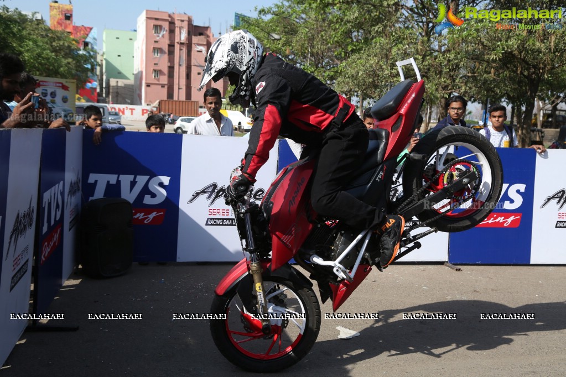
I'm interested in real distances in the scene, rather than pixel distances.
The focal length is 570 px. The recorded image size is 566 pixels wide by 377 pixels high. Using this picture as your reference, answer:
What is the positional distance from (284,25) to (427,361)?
32.3 meters

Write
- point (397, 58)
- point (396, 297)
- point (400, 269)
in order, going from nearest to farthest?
point (396, 297) < point (400, 269) < point (397, 58)

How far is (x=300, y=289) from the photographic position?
12.9ft

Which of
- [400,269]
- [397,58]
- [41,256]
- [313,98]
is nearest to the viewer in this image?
[313,98]

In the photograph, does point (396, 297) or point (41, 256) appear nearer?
point (41, 256)

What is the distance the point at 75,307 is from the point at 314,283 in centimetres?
250

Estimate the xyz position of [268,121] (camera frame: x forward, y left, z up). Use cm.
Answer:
(351, 9, 42)

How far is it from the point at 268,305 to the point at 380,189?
1147 millimetres

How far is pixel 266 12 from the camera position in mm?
34500

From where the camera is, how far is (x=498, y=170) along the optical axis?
4.55 m

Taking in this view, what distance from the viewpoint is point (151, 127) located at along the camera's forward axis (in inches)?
309

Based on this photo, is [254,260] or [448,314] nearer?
[254,260]

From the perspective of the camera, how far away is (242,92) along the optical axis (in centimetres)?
371

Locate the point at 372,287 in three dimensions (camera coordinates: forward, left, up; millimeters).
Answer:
(6090, -954, -1064)

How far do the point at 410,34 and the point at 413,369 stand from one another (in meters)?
14.0

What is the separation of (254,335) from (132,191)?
3172 millimetres

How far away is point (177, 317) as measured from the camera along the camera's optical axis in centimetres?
498

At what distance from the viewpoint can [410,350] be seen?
4.41m

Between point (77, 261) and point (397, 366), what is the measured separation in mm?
3769

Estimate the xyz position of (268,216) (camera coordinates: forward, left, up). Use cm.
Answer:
(385, 10, -19)

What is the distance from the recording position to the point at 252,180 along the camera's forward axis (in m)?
3.51

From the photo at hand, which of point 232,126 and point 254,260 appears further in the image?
point 232,126

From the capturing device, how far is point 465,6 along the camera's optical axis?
51.9ft
